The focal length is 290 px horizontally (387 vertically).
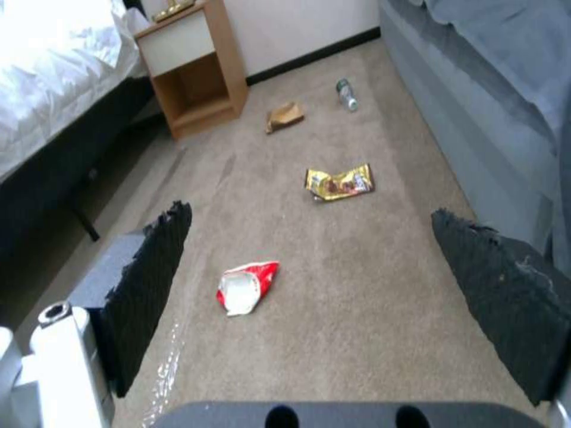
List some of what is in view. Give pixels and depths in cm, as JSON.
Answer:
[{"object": "red-and-white packet", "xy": [245, 286], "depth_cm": 69.7}]

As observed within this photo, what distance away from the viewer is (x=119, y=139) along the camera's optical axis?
6.624ft

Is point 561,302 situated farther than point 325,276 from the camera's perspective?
No

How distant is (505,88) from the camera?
0.419m

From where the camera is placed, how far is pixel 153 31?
1385 millimetres

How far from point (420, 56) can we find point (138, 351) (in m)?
0.945

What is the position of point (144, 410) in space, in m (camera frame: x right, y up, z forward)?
(-0.298, -0.308, 0.601)

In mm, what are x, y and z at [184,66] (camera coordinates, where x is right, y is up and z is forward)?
(-618, 674, 1738)

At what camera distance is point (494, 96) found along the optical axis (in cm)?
44.6

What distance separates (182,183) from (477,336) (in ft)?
3.668

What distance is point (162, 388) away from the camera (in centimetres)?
62.3

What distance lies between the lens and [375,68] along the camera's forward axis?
4.595 ft

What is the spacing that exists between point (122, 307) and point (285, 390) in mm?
513

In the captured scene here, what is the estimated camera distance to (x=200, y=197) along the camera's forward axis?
3.683 ft

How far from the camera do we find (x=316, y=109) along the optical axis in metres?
1.315

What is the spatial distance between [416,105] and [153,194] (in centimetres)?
111.5

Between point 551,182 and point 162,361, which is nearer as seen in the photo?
point 551,182

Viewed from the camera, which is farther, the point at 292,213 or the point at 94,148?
the point at 94,148
